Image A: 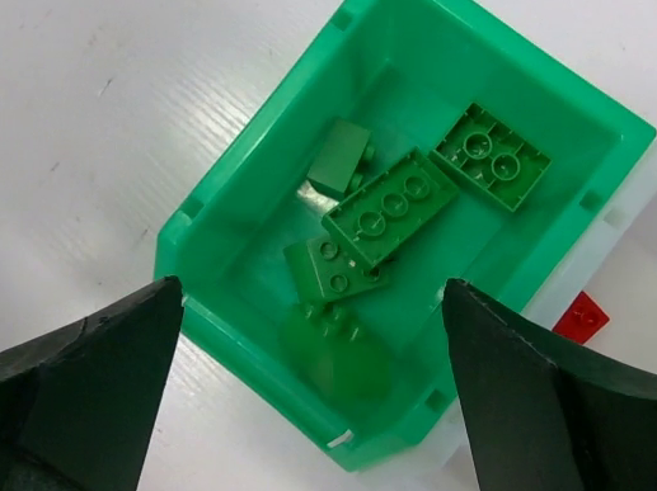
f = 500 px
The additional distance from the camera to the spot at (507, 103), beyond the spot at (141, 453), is 0.085 metres.
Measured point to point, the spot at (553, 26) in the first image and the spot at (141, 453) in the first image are 0.266 metres apart.
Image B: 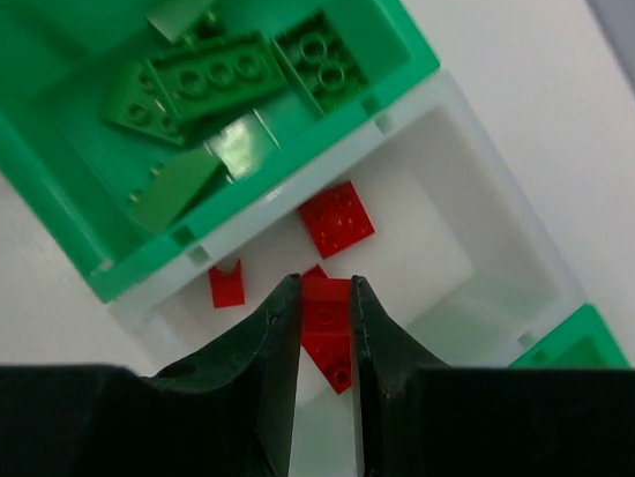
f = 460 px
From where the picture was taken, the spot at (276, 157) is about 0.176 metres away.
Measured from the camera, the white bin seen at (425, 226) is 0.263 metres away.
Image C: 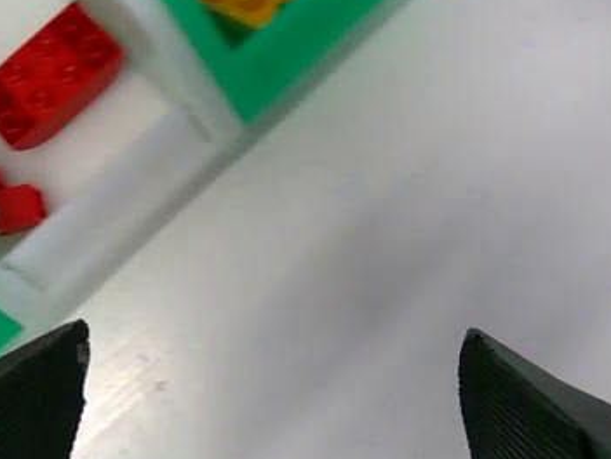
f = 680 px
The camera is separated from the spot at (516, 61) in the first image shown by 0.178 metres.
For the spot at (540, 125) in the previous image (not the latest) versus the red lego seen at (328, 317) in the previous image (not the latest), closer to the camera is the red lego seen at (328, 317) in the previous image (not the latest).
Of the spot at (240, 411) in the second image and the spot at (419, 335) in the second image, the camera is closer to the spot at (240, 411) in the second image.
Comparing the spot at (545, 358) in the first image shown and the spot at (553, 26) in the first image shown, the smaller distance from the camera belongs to the spot at (545, 358) in the first image shown.
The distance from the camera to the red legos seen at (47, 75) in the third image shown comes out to 0.290 metres.
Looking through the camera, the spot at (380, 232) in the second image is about 0.260 metres away.
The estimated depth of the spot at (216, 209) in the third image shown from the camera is 0.309 metres.
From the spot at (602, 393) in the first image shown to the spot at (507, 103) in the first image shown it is 0.167 metres.
